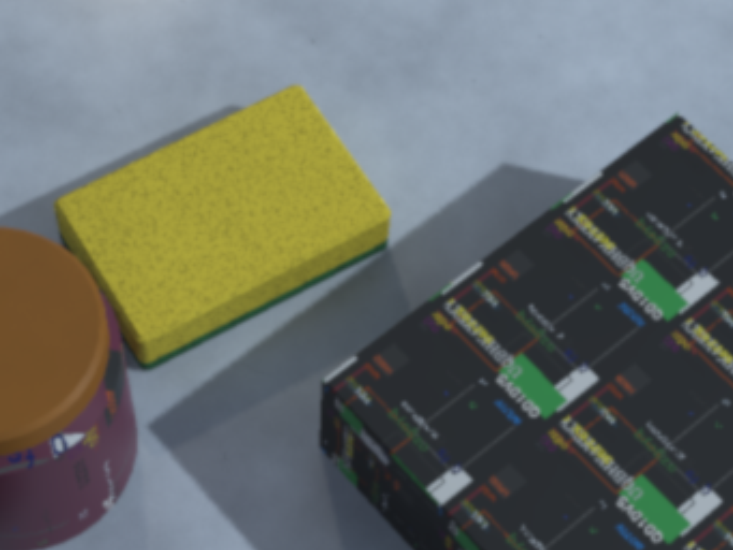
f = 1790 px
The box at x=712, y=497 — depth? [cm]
approx. 60.1 cm
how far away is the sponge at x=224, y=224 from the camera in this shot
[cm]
approx. 68.4 cm
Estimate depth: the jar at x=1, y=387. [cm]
approx. 56.9 cm
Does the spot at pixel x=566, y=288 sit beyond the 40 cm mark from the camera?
yes
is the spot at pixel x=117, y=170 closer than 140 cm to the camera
yes
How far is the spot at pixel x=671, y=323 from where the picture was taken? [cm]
approx. 63.3 cm
